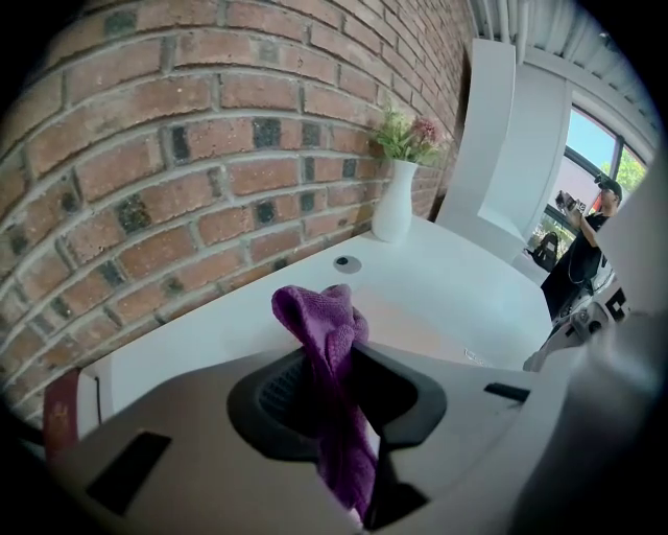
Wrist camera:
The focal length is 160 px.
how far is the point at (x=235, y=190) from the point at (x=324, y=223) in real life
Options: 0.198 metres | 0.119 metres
0.198 metres

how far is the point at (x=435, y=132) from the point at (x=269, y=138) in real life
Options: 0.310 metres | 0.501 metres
0.310 metres

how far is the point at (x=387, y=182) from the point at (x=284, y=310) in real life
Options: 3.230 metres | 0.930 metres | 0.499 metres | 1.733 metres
0.499 metres

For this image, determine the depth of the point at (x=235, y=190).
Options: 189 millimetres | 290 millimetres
189 millimetres

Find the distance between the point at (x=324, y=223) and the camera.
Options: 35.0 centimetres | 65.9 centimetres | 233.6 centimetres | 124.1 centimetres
35.0 centimetres

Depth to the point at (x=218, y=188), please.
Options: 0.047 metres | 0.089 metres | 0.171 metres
0.171 metres

